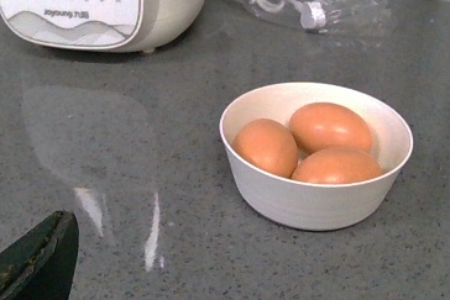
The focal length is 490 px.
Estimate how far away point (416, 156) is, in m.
0.365
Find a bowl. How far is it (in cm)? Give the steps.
Location: (305, 206)
Opposite edges: (228, 156), (409, 156)
Span in the image = 409 - 228 = 181 px
Physical span ~ 10.7 cm
Distance from the camera = focal length * physical span / span in the image = 490 * 10.7 / 181 = 29.0 cm
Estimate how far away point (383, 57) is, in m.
0.521
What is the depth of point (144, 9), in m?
0.452
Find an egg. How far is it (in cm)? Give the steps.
Location: (265, 142)
Opposite edges: (240, 131), (297, 159)
Span in the image = sqrt((297 - 240)**2 + (159 - 131)**2) = 64 px
Physical span ~ 4.0 cm
Distance from the camera = focal length * physical span / span in the image = 490 * 4.0 / 64 = 30.6 cm
